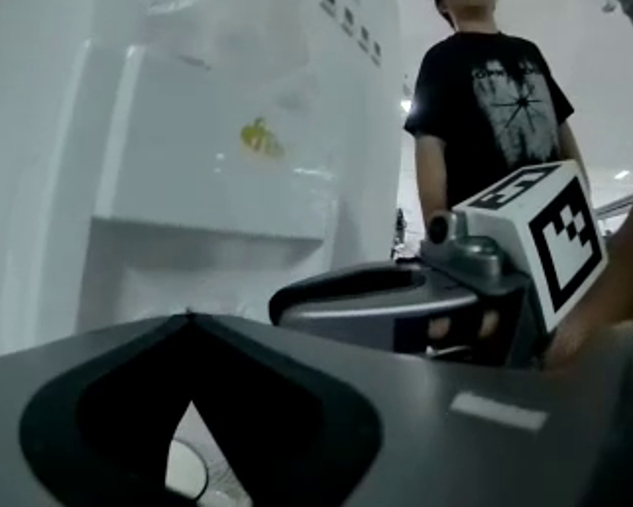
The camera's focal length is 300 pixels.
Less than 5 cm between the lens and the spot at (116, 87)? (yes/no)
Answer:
No
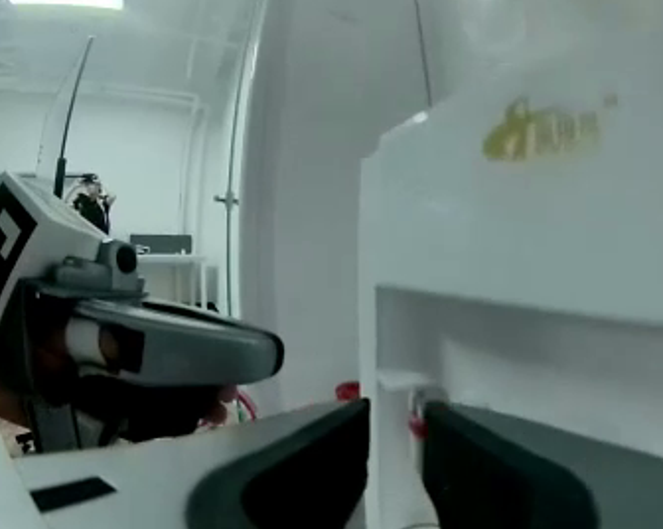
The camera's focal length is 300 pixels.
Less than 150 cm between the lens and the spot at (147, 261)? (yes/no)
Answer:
No
